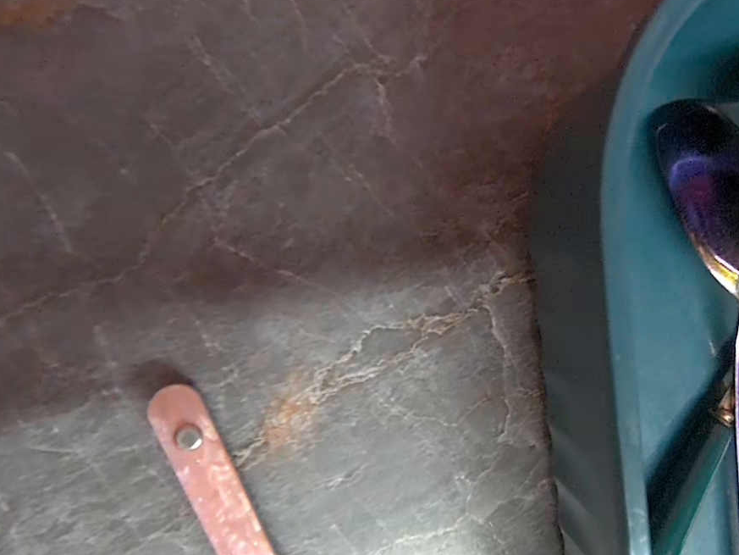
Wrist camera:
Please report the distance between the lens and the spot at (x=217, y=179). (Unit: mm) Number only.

154

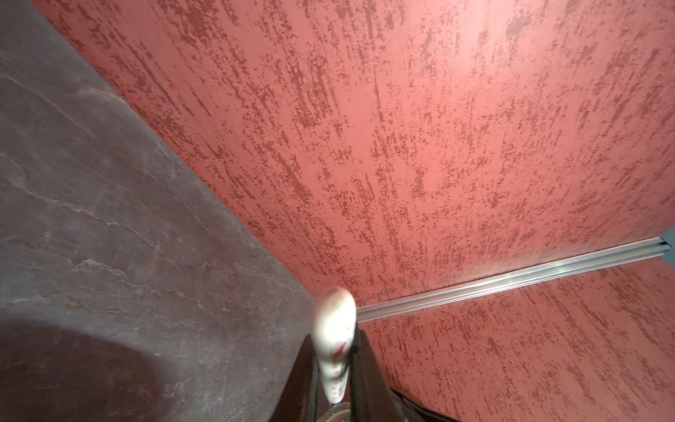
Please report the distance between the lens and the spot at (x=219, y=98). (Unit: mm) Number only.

287

